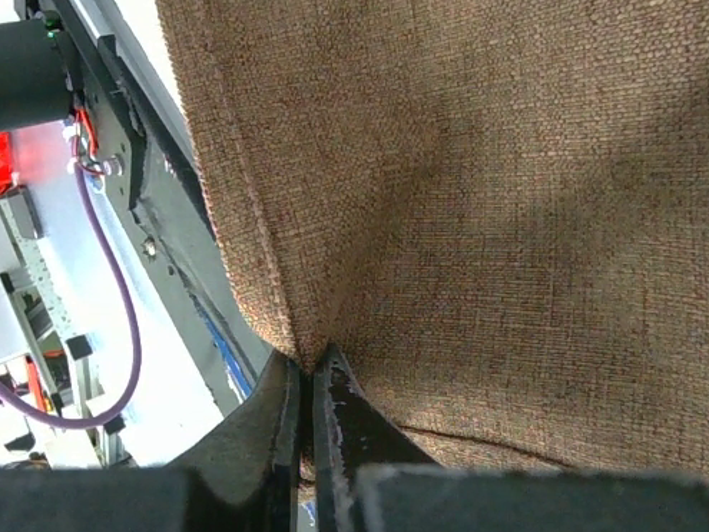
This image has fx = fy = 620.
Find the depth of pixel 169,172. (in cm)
32.8 centimetres.
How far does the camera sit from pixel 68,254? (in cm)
66.8 centimetres.
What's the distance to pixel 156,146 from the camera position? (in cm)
33.1 centimetres.
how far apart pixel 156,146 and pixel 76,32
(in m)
0.103 metres.
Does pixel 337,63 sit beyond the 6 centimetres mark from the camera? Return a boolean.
True
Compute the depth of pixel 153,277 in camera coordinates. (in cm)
40.0 centimetres.
